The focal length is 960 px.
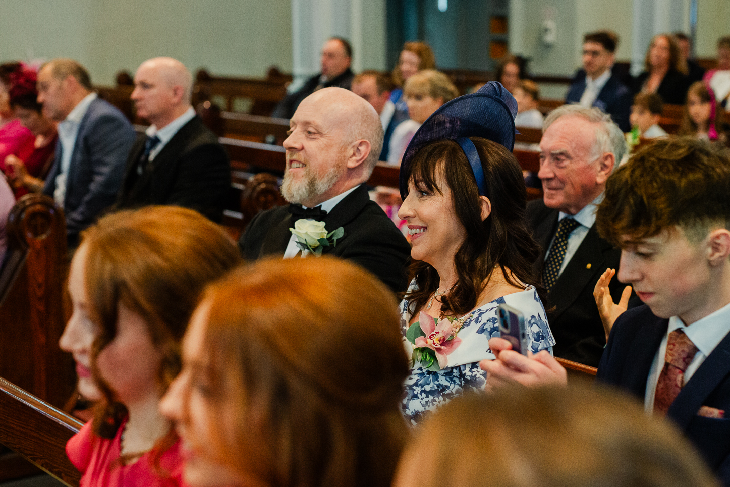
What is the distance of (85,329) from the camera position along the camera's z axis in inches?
57.1

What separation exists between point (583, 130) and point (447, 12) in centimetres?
1232

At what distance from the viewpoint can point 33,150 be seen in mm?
5911

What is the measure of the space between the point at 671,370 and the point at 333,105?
166cm

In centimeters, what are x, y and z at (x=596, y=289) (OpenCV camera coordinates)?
(64, 13, 264)

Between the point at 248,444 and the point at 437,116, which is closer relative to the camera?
the point at 248,444

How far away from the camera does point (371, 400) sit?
1.01m

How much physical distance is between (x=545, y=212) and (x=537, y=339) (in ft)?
4.20

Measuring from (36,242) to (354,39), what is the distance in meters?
7.76

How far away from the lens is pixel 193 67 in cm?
1164

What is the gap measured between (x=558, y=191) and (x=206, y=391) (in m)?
2.32

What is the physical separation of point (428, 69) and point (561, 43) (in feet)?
26.6

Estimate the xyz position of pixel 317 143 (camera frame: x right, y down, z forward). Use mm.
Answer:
(-152, -320, 3074)

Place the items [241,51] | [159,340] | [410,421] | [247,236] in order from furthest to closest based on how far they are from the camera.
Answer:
[241,51] > [247,236] > [410,421] > [159,340]

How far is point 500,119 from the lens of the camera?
241 centimetres

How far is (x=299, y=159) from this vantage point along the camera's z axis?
10.1 ft

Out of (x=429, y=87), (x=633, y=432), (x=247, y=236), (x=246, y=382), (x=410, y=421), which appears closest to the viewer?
(x=633, y=432)

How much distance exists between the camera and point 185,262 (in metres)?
1.38

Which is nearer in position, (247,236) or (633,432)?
(633,432)

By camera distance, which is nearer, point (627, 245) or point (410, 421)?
point (627, 245)

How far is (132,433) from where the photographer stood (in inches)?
60.6

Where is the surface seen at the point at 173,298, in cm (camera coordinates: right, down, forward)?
(-27, 8, 138)

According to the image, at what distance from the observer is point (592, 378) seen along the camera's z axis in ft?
6.81
